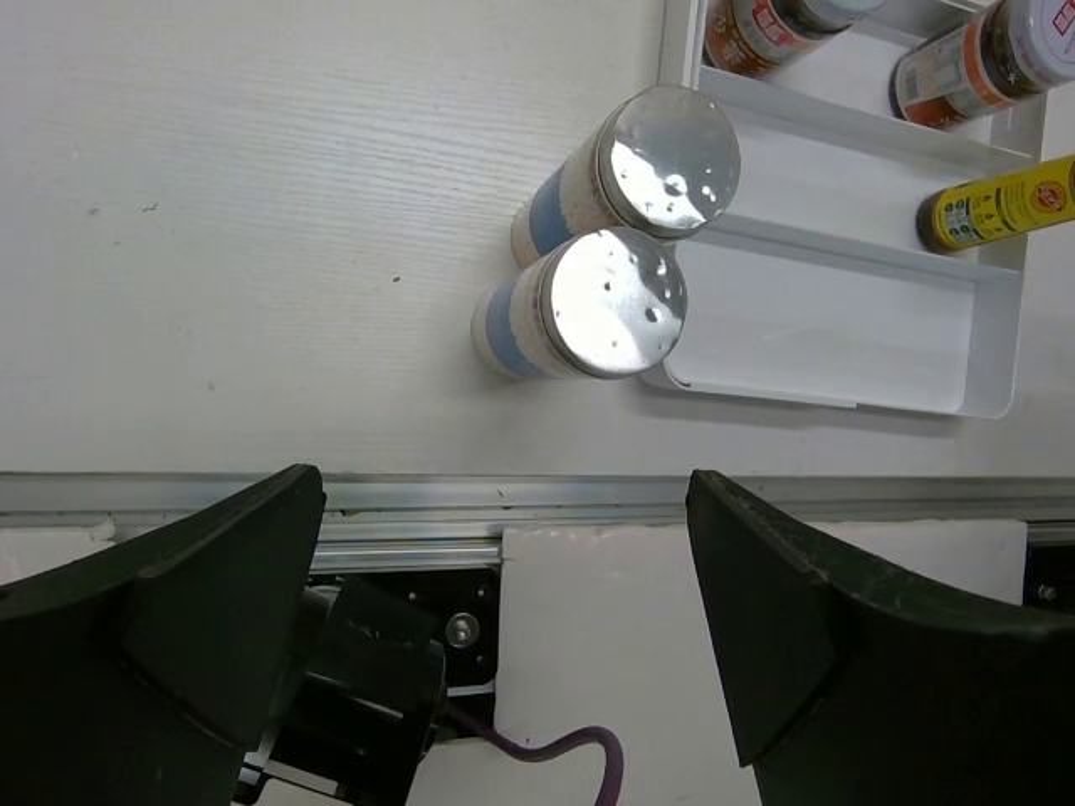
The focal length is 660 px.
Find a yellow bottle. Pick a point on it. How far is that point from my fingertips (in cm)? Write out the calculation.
Where the fingertips would meet: at (501, 483), depth ≈ 14.9 cm
Yellow bottle: at (995, 209), depth ≈ 40.8 cm
Ahead = object depth - fingertip depth = 40.8 - 14.9 = 25.9 cm
Right of the fingertips ≈ 29.9 cm
Down from the fingertips ≈ -14.2 cm
Distance = √(ahead² + right² + down²) = √(25.9² + 29.9² + (-14.2)²) = 42.0 cm
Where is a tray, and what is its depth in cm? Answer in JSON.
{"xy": [823, 306], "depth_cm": 44.3}
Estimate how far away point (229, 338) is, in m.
0.351
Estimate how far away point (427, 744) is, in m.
0.257
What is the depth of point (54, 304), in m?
0.329
